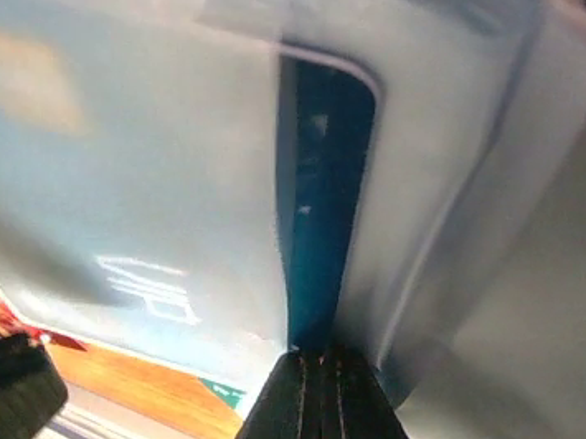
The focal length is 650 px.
Pixel (258, 363) appears at a camera distance of 10 cm.
The distance from the camera to pixel (165, 320) exceeds that to pixel (436, 278) by 3 cm.
Pixel (334, 297) lies at a distance from pixel (258, 363) of about 3 cm.
Measured from the camera, pixel (413, 395) is 9 cm away.
The picture puts pixel (525, 337) at a depth of 6 cm.
